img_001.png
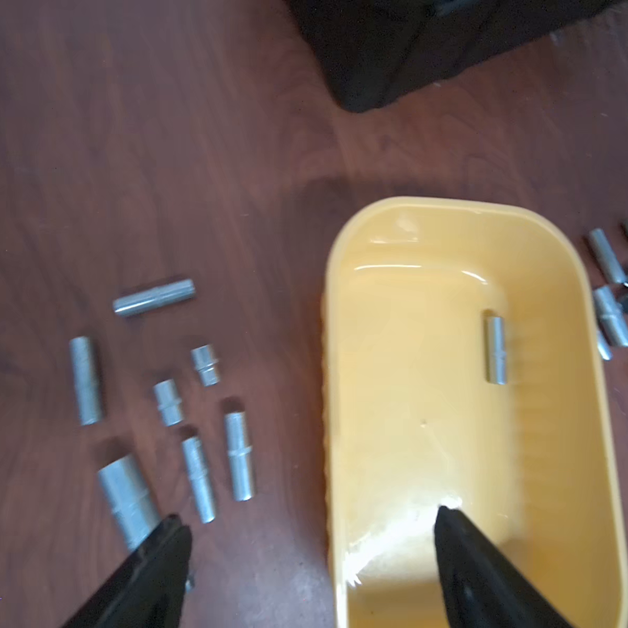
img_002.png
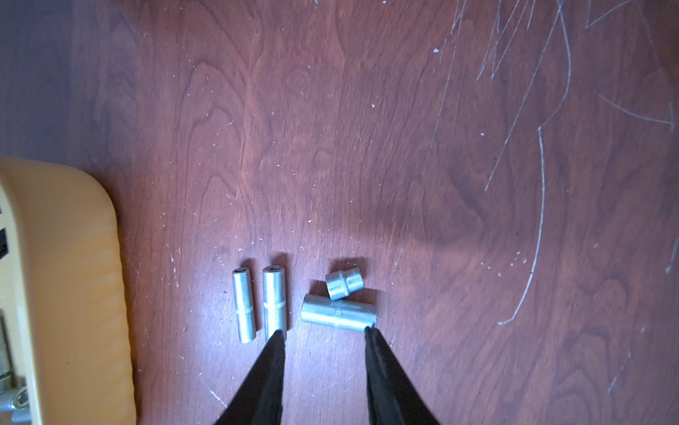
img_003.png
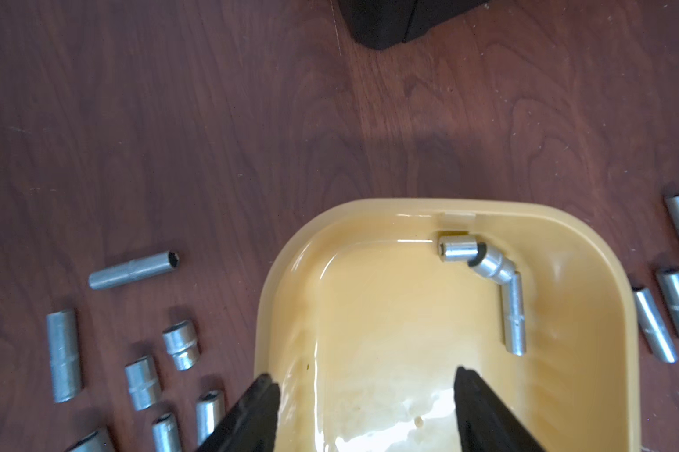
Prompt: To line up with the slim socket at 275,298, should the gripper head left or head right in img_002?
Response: left

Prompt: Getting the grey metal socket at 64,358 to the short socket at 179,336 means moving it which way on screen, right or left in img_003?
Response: right

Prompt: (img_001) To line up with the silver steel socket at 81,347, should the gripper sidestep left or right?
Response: left

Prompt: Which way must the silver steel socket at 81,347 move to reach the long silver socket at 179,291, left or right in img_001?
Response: right

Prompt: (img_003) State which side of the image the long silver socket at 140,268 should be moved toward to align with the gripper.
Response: right

